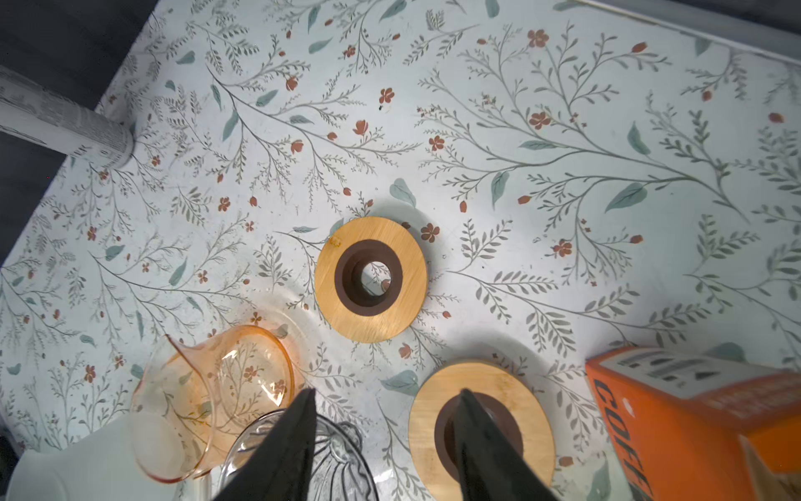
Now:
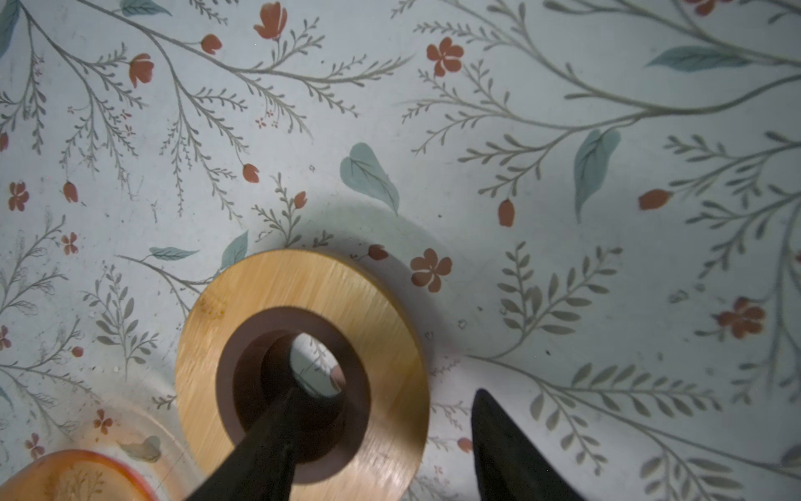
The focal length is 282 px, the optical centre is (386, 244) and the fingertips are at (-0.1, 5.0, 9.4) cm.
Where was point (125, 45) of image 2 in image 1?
[290, 135]
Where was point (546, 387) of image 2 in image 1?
[483, 283]
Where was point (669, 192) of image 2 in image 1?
[530, 196]
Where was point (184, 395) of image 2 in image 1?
[318, 282]
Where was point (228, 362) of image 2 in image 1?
[340, 265]
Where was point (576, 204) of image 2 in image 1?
[492, 202]
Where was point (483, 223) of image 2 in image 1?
[453, 211]
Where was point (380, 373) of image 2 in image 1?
[406, 263]
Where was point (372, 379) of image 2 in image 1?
[403, 266]
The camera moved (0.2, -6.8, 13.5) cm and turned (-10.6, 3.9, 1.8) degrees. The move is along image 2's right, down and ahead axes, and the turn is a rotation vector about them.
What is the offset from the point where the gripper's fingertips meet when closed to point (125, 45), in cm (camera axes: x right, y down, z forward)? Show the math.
Same point in image 1: (290, 135)
Lens distortion: small
Without the rotation = (290, 135) rotated by (10.6, -3.9, -1.8) degrees = (253, 69)
Disparity in x = 253 − 125 = 128 px
Pixels from centre = 253 − 386 = -133 px
Depth = (focal length × move right − pixels from centre × move ahead) / disparity = (282 × 0.2 − (-133) × 13.5) / 128 = (56.4 − (-1795.5)) / 128 = 1851.9 / 128 = 14.5 cm
Right of the camera ≈ -13.5 cm
Down from the camera ≈ -9.6 cm
Offset = (right, down, depth) − fingertips = (-13.5, -9.6, 14.5) − (-0.1, 5.0, 9.4) = (-13.4, -14.6, 5.1) cm
Between the fingers? no
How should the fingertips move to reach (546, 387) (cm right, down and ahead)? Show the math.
Same point in image 1: (483, 283)
Lens distortion: small
Without the rotation = (483, 283) rotated by (10.6, -3.9, -1.8) degrees = (462, 228)
Disparity in y = 228 − 387 = -159 px
Pixels from centre = 228 − 244 = -16 px
Depth = (focal length × move down − pixels from centre × move ahead) / disparity = (282 × (-6.8) − (-16) × 13.5) / (-159) = (-1917.6 − (-216)) / (-159) = -1701.6 / (-159) = 10.7 cm
Right of the camera ≈ 6.1 cm
Down from the camera ≈ 5.1 cm
Offset = (right, down, depth) − fingertips = (6.1, 5.1, 10.7) − (-0.1, 5.0, 9.4) = (6.2, 0.1, 1.3) cm
Between the fingers? no
